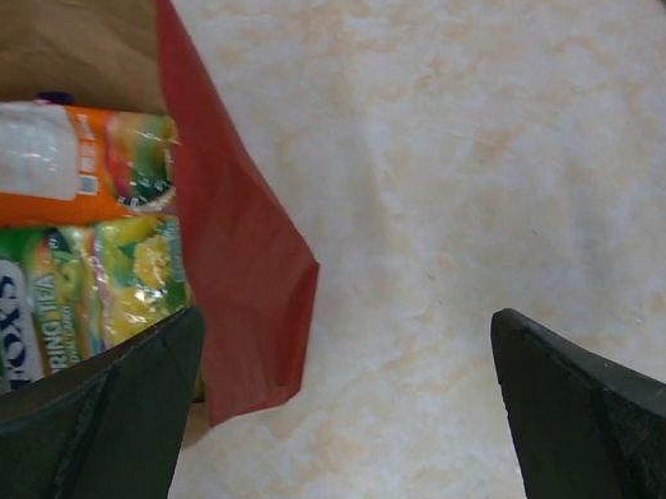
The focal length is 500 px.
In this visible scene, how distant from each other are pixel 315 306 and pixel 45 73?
255 millimetres

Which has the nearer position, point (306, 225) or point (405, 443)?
point (405, 443)

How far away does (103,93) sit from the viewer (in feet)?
1.018

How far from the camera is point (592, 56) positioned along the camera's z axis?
0.497 meters

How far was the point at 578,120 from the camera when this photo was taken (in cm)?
47.9

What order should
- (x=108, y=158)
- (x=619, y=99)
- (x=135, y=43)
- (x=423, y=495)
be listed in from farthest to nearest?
(x=619, y=99) > (x=423, y=495) > (x=108, y=158) > (x=135, y=43)

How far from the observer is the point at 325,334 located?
42.4 cm

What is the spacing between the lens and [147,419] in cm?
10.9

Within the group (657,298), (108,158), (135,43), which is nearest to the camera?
(135,43)

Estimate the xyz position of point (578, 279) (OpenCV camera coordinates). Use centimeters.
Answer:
(22.2, 2.7, 44.2)

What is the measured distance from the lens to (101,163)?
301 mm

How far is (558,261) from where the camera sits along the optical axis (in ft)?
1.462

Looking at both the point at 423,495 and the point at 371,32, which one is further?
the point at 371,32

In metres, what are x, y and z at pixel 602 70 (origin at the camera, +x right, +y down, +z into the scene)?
(0.272, -0.180, 0.493)

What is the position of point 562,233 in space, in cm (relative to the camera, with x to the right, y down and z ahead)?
(21.1, -1.5, 45.2)

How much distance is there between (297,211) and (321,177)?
39 millimetres

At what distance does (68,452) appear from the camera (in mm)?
79

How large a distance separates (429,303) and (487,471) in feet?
0.479

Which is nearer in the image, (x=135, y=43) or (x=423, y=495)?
(x=135, y=43)

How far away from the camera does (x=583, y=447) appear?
89 mm

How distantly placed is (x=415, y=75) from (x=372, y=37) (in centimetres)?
5.9

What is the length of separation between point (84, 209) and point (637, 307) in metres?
0.453

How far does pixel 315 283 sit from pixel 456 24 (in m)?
0.300
